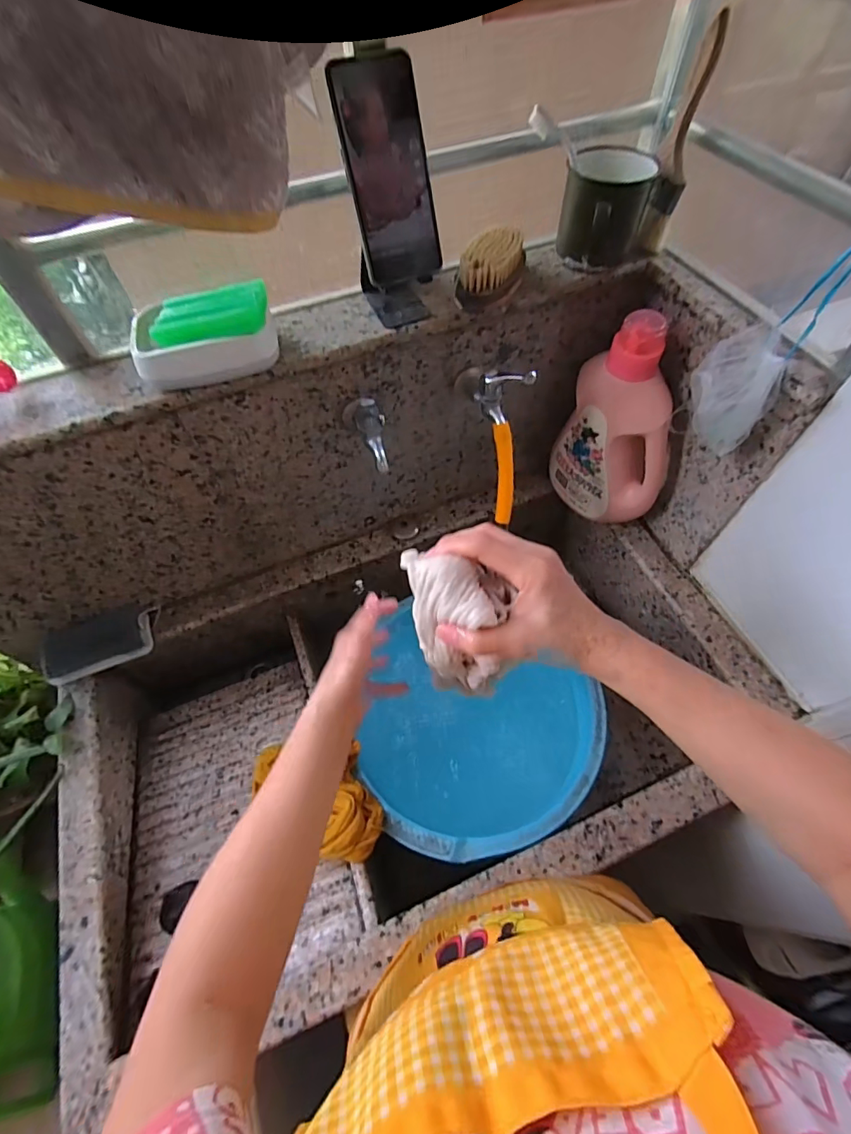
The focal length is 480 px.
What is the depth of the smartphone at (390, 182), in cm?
44.3
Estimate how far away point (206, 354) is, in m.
0.451
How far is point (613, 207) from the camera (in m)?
0.487
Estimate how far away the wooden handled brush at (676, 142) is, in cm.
51.2
